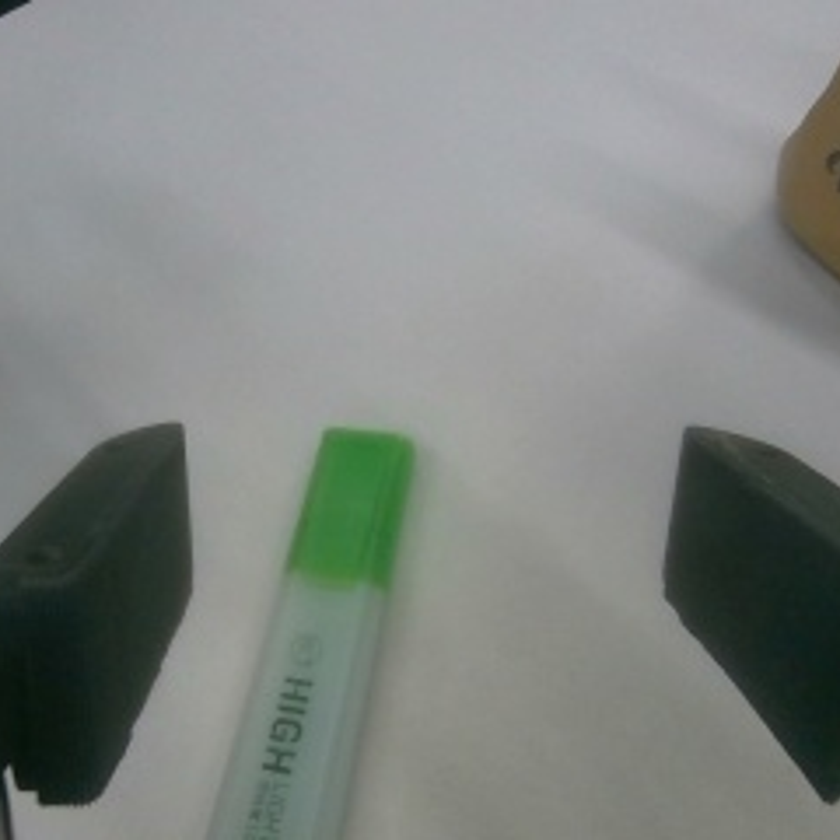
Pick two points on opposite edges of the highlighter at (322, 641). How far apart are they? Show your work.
True size ≈ 2.4 cm
Endpoints: (269, 628), (375, 654)
Size in pixels = sqrt((375 - 269)^2 + (654 - 628)^2) = 109 px
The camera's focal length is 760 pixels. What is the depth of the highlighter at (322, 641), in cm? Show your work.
Depth = focal length * true size / size in pixels = 760 * 2.4 / 109 = 16.7 cm
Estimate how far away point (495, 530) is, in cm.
18.3
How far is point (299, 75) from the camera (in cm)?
29.5
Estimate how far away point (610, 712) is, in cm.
15.8
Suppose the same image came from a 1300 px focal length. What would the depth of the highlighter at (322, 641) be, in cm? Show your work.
Depth = focal length * true size / size in pixels = 1300 * 2.4 / 109 = 28.6 cm
